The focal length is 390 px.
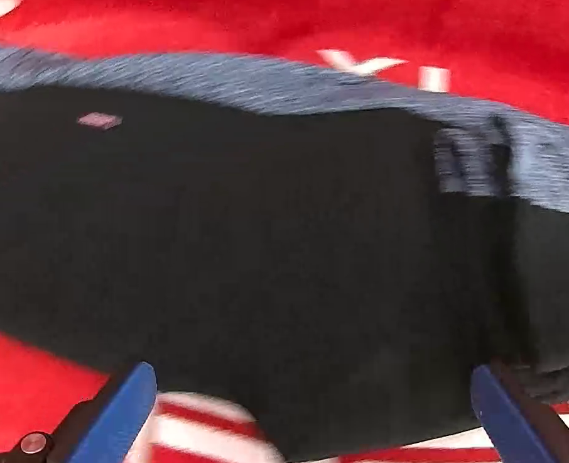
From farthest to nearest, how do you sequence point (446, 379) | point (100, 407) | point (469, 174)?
point (469, 174) → point (446, 379) → point (100, 407)

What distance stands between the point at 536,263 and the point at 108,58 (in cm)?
26.0

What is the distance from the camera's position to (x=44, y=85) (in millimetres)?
200

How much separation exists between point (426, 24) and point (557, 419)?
28.6cm

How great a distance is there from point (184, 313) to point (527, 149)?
7.67 inches

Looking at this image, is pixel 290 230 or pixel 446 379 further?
pixel 290 230

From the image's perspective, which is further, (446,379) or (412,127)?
(412,127)

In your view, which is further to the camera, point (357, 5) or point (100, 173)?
point (357, 5)

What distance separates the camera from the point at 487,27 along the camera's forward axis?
0.24 meters

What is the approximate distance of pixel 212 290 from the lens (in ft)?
0.60

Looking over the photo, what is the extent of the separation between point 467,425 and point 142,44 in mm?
333

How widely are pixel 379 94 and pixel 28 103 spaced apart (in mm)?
220

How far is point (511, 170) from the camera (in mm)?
174

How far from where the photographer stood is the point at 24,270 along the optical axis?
0.571 ft

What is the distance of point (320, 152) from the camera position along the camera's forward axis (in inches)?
8.34

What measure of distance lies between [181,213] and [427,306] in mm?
131

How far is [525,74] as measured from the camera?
267 mm

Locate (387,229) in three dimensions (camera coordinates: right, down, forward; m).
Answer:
(0.052, -0.001, 0.192)

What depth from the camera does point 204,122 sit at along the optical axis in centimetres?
21.7

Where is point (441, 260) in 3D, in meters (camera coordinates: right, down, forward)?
(0.077, 0.014, 0.180)

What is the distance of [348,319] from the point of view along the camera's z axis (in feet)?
0.59

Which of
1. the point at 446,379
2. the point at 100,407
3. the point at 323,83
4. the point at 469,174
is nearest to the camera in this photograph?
the point at 100,407

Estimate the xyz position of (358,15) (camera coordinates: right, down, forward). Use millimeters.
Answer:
(54, -168, 265)
